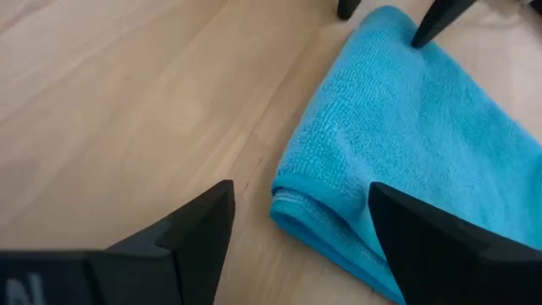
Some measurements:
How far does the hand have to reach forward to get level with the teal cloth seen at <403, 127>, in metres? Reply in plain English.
The approach depth from the fingertips to the teal cloth seen at <403, 127> is about 0.044 m.
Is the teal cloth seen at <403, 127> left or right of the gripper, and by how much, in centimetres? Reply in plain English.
I need to move sideways to line up with the teal cloth seen at <403, 127>, and the move is 5.9 cm to the right.
